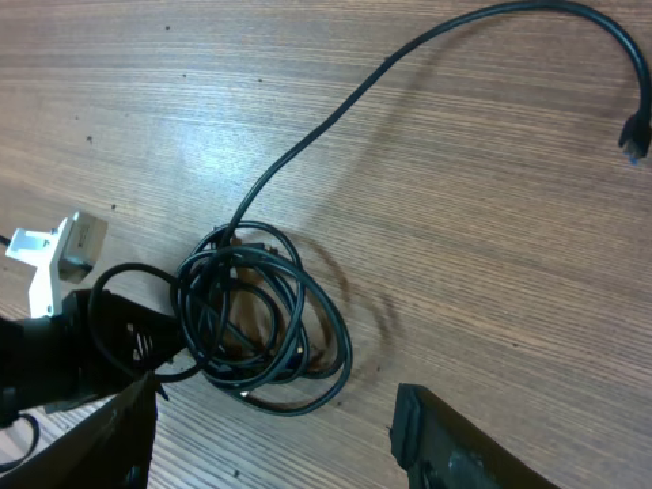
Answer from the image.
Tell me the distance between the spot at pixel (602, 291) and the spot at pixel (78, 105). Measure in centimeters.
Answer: 47.2
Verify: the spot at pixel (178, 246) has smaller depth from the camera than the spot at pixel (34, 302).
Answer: Nope.
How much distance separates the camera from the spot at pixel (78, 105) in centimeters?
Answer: 42.3
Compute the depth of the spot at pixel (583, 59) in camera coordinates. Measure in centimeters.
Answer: 28.9
